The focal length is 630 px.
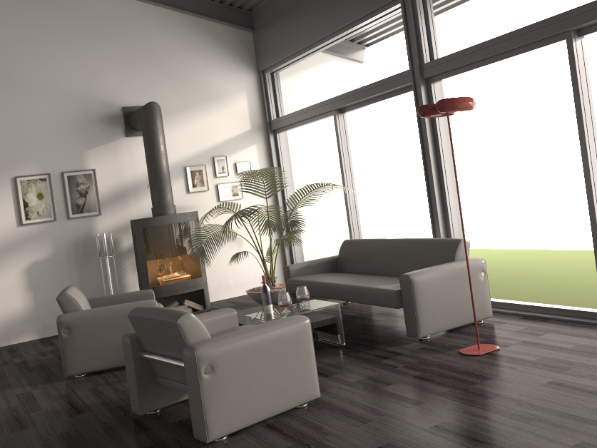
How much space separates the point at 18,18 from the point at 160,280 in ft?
11.6

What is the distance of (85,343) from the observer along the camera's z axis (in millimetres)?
5243

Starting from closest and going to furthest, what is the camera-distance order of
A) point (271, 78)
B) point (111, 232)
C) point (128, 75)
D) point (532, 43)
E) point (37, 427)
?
point (37, 427) < point (532, 43) < point (111, 232) < point (128, 75) < point (271, 78)

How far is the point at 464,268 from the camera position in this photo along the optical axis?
5.26 metres

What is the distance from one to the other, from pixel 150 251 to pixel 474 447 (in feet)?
16.8

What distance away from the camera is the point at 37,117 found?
7416 millimetres

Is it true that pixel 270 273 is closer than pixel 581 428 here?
No

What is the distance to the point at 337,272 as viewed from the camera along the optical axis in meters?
6.94

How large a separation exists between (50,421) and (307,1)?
5.53 m

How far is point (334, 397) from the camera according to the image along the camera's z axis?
13.0 ft

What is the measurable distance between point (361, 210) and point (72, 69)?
4.61 m

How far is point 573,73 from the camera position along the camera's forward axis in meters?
4.80

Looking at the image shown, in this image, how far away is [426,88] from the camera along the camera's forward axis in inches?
242

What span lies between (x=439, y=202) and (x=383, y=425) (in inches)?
125

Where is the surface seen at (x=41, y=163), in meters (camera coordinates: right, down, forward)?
(-3.08, -0.72, 7.43)

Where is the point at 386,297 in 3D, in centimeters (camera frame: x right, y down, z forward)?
(71, 59, 517)

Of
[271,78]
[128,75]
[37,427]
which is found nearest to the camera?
[37,427]

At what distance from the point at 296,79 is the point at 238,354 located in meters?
6.38

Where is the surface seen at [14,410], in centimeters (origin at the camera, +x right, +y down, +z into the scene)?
(-205, 135, 456)

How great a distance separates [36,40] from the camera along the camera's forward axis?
743 cm

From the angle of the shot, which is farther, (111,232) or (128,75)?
(128,75)

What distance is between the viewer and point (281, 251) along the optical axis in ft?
29.6

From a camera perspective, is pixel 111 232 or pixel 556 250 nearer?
pixel 111 232
